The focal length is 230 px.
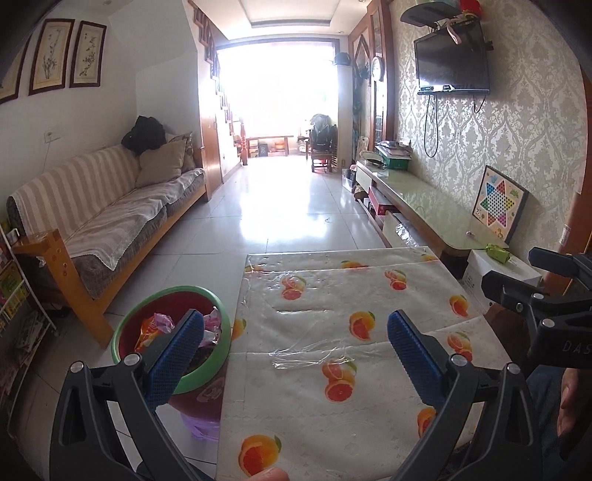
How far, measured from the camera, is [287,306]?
445 mm

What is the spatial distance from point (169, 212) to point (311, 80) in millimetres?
3614

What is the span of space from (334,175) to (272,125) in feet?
7.16

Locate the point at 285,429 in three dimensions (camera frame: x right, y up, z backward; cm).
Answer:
(-1.5, -24.5, -23.7)

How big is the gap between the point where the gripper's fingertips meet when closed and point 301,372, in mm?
247

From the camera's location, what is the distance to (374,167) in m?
1.75

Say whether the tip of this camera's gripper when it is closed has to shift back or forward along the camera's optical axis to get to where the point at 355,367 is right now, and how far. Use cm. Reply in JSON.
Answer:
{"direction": "forward", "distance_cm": 19.1}

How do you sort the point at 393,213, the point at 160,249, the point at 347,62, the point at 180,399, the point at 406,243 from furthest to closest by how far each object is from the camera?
1. the point at 347,62
2. the point at 160,249
3. the point at 393,213
4. the point at 406,243
5. the point at 180,399

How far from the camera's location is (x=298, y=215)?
1.91m

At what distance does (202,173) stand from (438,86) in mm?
2124

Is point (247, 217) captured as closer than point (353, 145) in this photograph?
Yes

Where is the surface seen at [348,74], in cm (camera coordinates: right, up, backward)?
(72.1, 243.7, -241.9)

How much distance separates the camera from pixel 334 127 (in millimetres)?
2918

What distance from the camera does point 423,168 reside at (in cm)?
146.9

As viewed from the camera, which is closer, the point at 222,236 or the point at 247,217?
the point at 222,236

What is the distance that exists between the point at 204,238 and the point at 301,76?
359.0cm

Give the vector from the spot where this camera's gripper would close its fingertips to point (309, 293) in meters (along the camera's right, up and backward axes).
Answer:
(0.028, -0.059, -0.346)

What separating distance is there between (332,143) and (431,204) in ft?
7.79

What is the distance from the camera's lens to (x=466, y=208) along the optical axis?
1038 mm

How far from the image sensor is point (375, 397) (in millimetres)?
271

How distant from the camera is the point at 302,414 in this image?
258 millimetres

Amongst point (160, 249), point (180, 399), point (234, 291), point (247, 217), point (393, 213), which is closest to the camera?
point (180, 399)

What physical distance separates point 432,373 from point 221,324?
14.04 inches

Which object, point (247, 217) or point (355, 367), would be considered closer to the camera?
point (355, 367)

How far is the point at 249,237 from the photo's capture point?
160.5 cm

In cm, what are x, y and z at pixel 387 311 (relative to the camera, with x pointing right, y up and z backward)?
(18.3, -12.6, -42.1)

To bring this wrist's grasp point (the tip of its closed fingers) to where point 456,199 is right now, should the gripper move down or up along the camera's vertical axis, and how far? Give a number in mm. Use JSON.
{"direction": "up", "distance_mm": 338}
